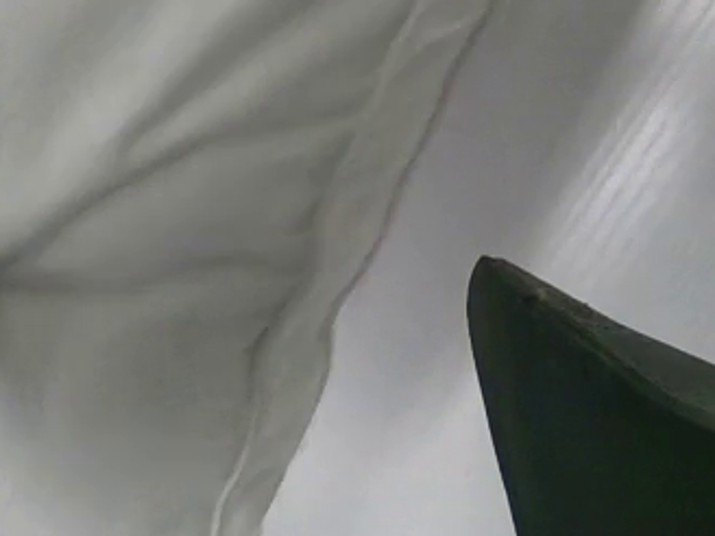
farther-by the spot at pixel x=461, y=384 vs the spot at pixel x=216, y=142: 15.3 cm
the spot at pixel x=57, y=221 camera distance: 14.6 cm
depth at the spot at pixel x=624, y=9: 24.7 cm
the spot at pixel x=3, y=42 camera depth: 13.8 cm
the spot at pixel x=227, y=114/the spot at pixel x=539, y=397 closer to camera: the spot at pixel x=539, y=397
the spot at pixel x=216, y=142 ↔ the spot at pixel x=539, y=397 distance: 7.1 cm
